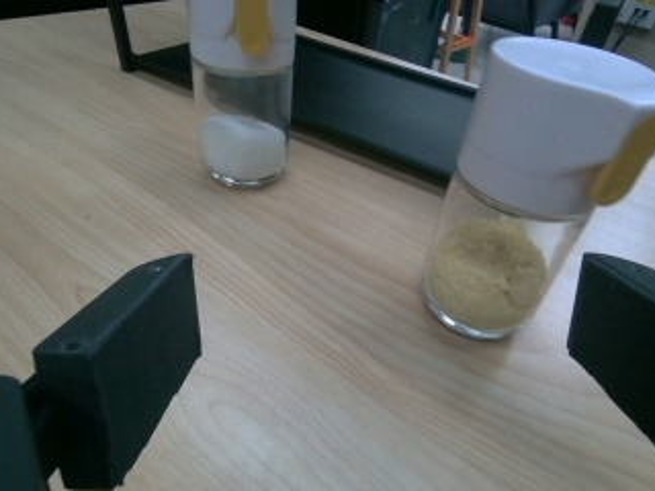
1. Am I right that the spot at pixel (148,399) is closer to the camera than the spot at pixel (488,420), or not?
Yes.
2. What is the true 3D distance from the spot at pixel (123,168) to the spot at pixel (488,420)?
10.8 in.
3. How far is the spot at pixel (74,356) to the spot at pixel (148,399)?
0.7 in.
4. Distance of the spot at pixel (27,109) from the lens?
14.3 in.
